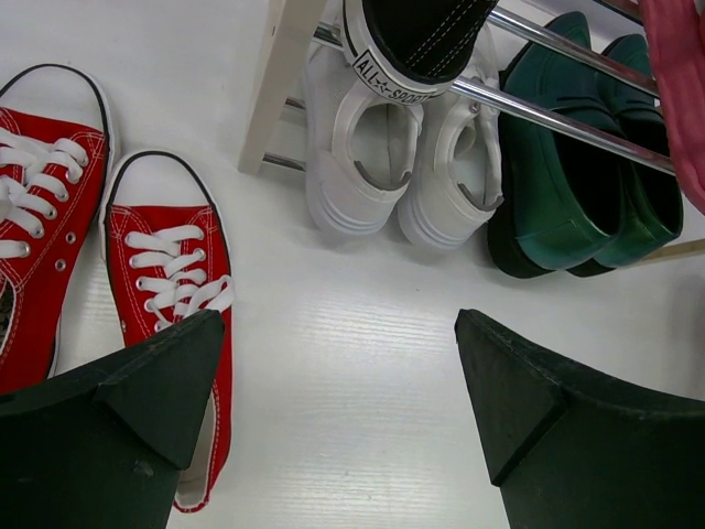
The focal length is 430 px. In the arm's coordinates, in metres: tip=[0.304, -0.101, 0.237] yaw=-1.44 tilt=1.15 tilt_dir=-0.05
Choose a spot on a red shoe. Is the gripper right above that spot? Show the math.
Red shoe: at (57, 138)
Where the gripper would land: (249, 348)
Gap right in the image ≈ -0.142 m
Gap up in the image ≈ 0.138 m
Image right, in the arm's axes = (cos(yaw), sin(yaw)) = (cos(-1.44), sin(-1.44)) = (0.130, -0.991)
Image up, in the arm's axes = (-sin(yaw), cos(yaw)) = (0.991, 0.130)
Move = gap right * image right + gap up * image up = -0.142 * (0.130, -0.991) + 0.138 * (0.991, 0.130) = (0.118, 0.159) m
Goal = tip + move = (0.304, -0.101) + (0.118, 0.159) = (0.422, 0.058) m
Length of the move = sqrt(0.118^2 + 0.159^2) = 0.198 m
Lined up (within 0.02 m)? 0.198 >= 0.02, so no
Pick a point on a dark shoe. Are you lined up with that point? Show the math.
Dark shoe: at (559, 215)
Where the gripper would land: (249, 348)
Gap right in the image ≈ 0.231 m
Gap up in the image ≈ 0.104 m
Image right, in the arm's axes = (cos(yaw), sin(yaw)) = (cos(-1.44), sin(-1.44)) = (0.130, -0.991)
Image up, in the arm's axes = (-sin(yaw), cos(yaw)) = (0.991, 0.130)
Move = gap right * image right + gap up * image up = 0.231 * (0.130, -0.991) + 0.104 * (0.991, 0.130) = (0.133, -0.215) m
Goal = tip + move = (0.304, -0.101) + (0.133, -0.215) = (0.437, -0.316) m
Length of the move = sqrt(0.133^2 + (-0.215)^2) = 0.253 m
Lined up (within 0.02 m)? 0.253 >= 0.02, so no
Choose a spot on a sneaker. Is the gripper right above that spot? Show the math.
Sneaker: at (350, 204)
Where the gripper would land: (249, 348)
Gap right in the image ≈ 0.058 m
Gap up in the image ≈ 0.101 m
Image right, in the arm's axes = (cos(yaw), sin(yaw)) = (cos(-1.44), sin(-1.44)) = (0.130, -0.991)
Image up, in the arm's axes = (-sin(yaw), cos(yaw)) = (0.991, 0.130)
Move = gap right * image right + gap up * image up = 0.058 * (0.130, -0.991) + 0.101 * (0.991, 0.130) = (0.108, -0.044) m
Goal = tip + move = (0.304, -0.101) + (0.108, -0.044) = (0.412, -0.145) m
Length of the move = sqrt(0.108^2 + (-0.044)^2) = 0.117 m
Lined up (within 0.02 m)? 0.117 >= 0.02, so no
